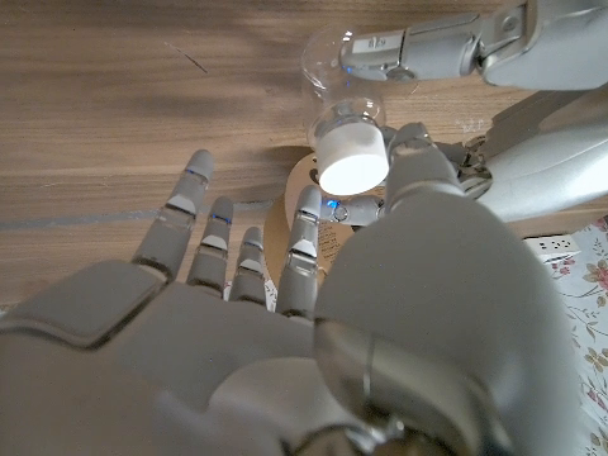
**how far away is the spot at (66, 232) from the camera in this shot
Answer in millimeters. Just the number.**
358

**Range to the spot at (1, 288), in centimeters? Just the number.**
43.1

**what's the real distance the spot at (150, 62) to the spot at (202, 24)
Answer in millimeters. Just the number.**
52

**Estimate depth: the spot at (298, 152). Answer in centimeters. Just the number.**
34.0

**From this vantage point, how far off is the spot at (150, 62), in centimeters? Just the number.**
22.3

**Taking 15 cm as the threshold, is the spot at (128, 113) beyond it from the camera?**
Yes.

